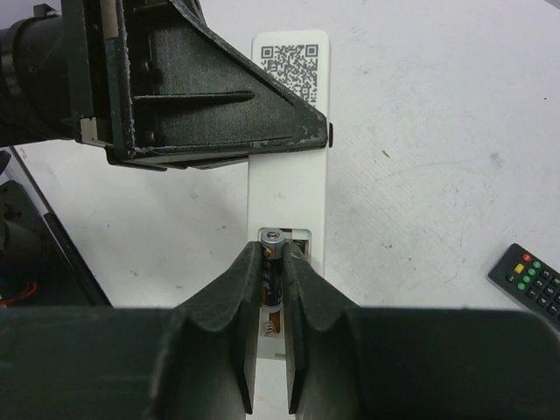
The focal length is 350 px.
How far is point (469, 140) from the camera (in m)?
0.412
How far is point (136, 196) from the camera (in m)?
0.404
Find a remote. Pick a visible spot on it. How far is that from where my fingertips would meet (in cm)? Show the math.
Where the fingertips would meet: pixel (271, 252), depth: about 14.9 cm
Remote: pixel (520, 273), depth: about 33.9 cm
Ahead = object depth - fingertip depth = 33.9 - 14.9 = 19.0 cm
Right of the fingertips: about 24.4 cm
Down from the fingertips: about 4.5 cm
Straight-line distance = sqrt(ahead^2 + right^2 + down^2) = sqrt(19.0^2 + 24.4^2 + 4.5^2) = 31.3 cm
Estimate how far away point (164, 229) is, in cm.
38.8
